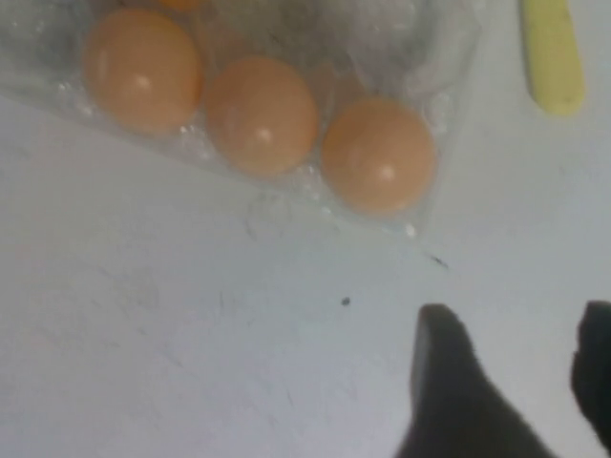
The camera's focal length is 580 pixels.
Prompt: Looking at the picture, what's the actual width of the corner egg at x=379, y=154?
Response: 5 centimetres.

